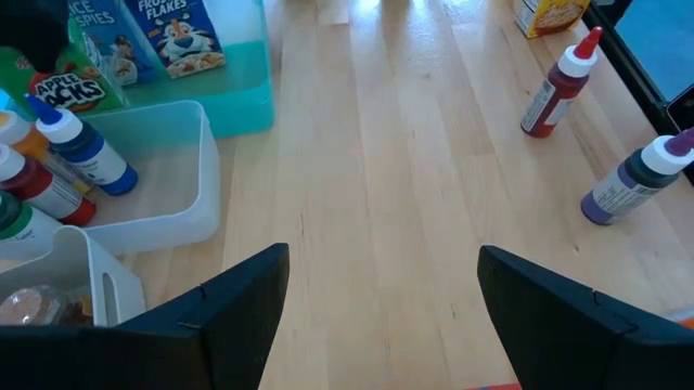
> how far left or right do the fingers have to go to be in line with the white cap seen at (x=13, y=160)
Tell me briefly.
Should be 274 mm left.
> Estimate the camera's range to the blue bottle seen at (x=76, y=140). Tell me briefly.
294 mm from the camera.
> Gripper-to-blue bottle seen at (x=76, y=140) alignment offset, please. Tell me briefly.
Approximately 243 mm left and 1 mm up.
